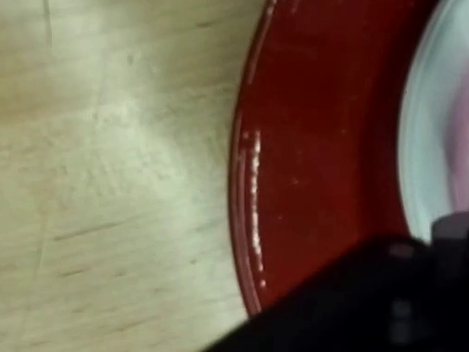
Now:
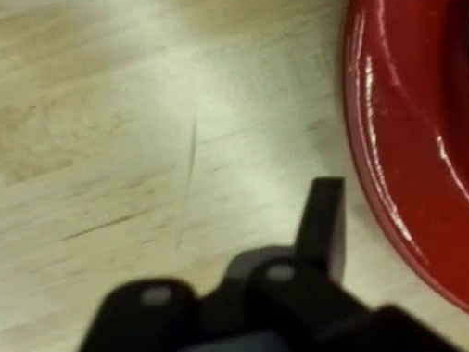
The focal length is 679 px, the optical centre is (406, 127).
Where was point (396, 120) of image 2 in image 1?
[299, 225]
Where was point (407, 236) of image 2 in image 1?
out of view
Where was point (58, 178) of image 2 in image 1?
out of view
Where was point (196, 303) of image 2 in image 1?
on the gripper
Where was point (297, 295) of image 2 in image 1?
on the gripper
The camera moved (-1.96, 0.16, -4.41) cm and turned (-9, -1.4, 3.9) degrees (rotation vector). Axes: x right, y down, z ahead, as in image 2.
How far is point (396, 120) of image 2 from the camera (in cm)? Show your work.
Match in image 1: (299, 225)
Lens distortion: small
With the camera's turn undone = (299, 225) rotated by (9, 1.4, -3.9) degrees = (320, 124)
Shift in x = 320 - 396 = -76 px
Pixels from centre = 320 - 406 = -86 px
Depth = (focal length · move right - pixels from centre · move ahead) / shift = (679 · (-1.96) - (-86) · (-4.41)) / (-76) = (-1330.84 - 379.26) / (-76) = -1710.1 / (-76) = 22.5 cm
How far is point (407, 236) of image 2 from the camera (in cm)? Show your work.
Match in image 1: out of view, so can't triangulate
Depth by eye ≈ 24.3 cm
